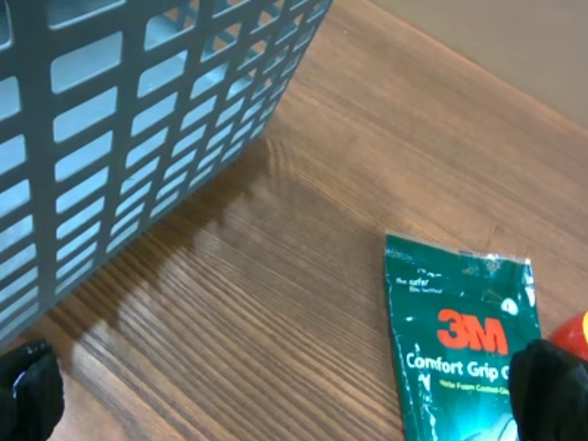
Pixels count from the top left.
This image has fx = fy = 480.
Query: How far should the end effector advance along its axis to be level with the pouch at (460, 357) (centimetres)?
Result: Approx. 19.2 cm.
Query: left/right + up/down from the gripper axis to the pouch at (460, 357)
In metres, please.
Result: Right by 0.122 m / down by 0.189 m.
